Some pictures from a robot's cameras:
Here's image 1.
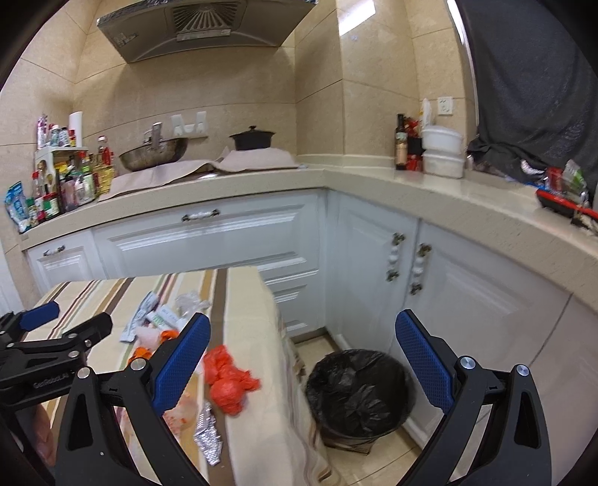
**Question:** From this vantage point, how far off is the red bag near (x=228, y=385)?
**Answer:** I'd say 21.6 cm.

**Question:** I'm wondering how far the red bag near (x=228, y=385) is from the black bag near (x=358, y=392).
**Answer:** ~45.5 cm

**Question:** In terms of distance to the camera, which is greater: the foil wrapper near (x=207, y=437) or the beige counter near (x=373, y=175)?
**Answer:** The more distant is the beige counter.

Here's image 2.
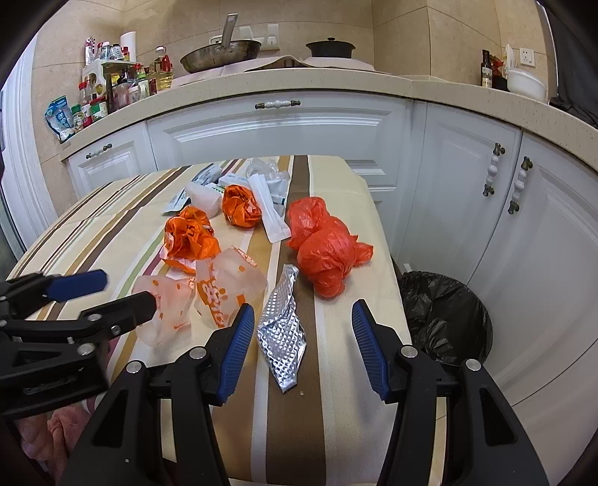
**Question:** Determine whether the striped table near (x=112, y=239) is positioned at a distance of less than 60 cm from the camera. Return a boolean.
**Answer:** true

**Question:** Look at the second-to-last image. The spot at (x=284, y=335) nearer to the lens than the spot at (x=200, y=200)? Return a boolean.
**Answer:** true

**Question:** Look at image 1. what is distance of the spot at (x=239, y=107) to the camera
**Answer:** Depth: 100.1 cm.

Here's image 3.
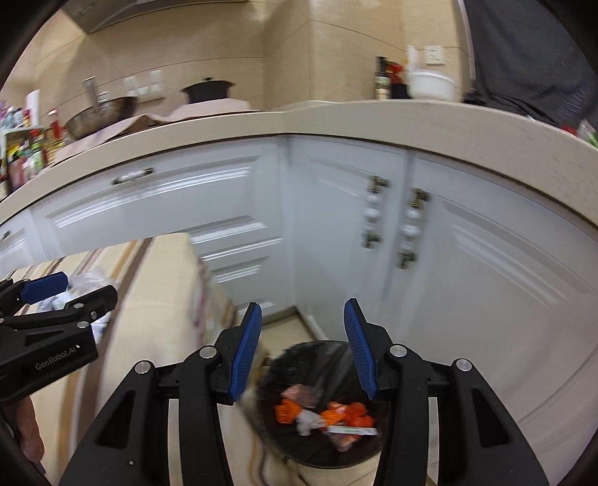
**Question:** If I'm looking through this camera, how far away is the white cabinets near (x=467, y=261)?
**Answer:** It's roughly 22.6 cm from the lens.

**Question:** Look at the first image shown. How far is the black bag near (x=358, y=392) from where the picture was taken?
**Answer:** Around 52.7 cm.

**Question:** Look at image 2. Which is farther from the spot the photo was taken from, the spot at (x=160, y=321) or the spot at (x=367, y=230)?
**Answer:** The spot at (x=367, y=230).

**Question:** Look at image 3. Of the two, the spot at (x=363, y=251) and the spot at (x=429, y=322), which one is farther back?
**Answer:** Looks like the spot at (x=363, y=251).

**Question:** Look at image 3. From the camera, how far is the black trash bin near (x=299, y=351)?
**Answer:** I'd estimate 44.3 cm.

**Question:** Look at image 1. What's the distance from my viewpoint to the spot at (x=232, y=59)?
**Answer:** 86.6 cm from the camera.

